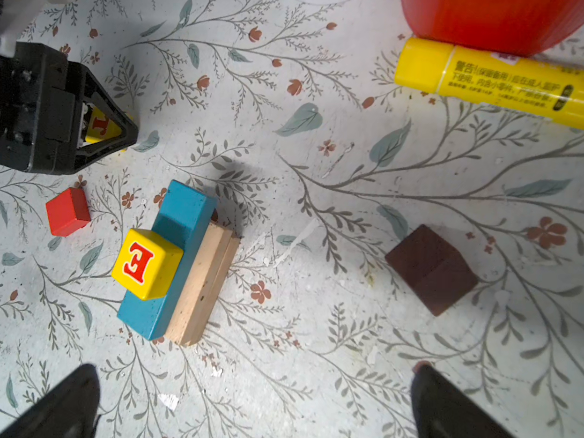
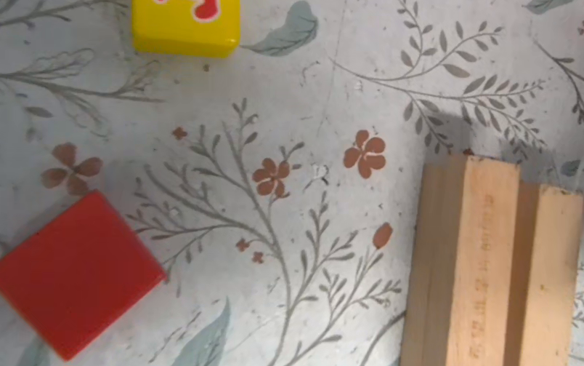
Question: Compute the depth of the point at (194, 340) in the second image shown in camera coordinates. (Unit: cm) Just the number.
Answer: 16.6

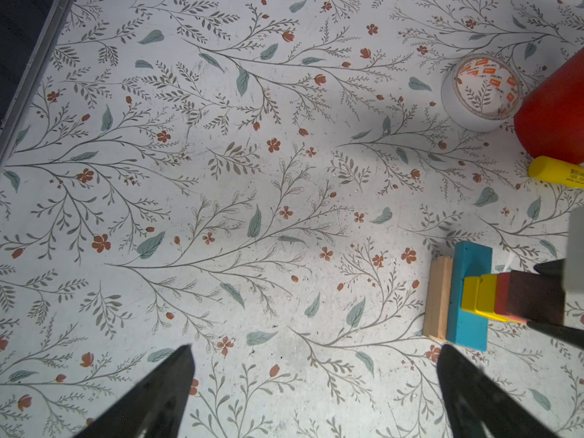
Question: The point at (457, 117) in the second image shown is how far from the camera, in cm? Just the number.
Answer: 19.2

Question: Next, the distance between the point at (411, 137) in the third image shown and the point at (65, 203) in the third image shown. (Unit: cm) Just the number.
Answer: 40.2

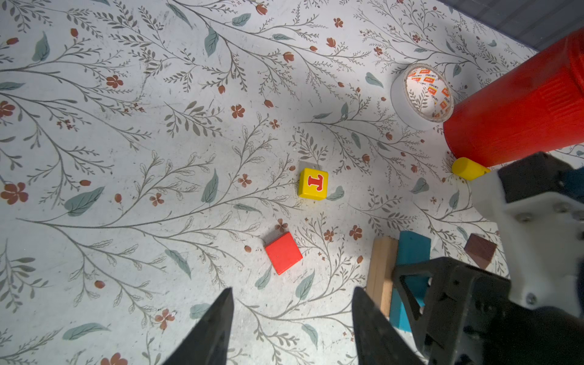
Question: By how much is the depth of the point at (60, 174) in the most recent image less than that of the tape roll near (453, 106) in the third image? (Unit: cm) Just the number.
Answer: 9.9

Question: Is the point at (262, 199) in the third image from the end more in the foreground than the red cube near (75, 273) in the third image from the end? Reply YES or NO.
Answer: NO

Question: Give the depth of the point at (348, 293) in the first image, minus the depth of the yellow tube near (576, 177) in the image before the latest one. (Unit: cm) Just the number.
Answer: -5.3

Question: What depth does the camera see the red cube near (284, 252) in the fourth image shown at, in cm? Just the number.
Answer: 21.1

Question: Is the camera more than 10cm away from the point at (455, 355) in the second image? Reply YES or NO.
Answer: YES

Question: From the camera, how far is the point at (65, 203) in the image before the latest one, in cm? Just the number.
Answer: 29.1

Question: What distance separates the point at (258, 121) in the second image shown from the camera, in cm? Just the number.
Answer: 17.0

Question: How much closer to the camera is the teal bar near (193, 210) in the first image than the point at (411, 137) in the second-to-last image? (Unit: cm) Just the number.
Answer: 11.1

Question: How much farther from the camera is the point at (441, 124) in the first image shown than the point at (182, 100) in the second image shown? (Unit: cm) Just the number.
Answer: 3.6

